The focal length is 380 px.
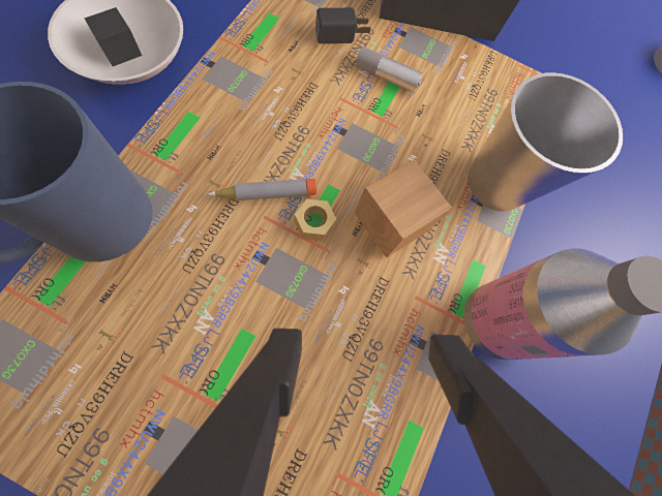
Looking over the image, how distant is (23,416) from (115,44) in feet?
1.067

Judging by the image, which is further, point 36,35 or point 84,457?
point 36,35

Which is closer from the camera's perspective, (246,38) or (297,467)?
(297,467)

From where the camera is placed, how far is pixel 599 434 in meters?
0.318

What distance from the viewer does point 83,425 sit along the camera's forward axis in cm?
27.9

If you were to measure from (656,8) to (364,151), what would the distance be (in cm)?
46.5

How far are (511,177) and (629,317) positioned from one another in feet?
0.469

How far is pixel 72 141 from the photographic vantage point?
287mm

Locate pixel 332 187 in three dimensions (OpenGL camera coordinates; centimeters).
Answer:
(0.1, 5.8, -36.2)

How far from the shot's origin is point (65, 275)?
12.21 inches

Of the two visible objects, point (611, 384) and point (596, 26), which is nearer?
point (611, 384)

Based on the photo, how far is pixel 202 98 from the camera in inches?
14.83

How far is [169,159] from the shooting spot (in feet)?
1.156

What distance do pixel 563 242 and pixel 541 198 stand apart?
0.159 feet

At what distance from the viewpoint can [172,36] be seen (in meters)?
0.379

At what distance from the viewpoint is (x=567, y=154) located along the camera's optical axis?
33.7 cm

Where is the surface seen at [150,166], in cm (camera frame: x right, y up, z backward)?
(-16.6, 7.5, -34.8)
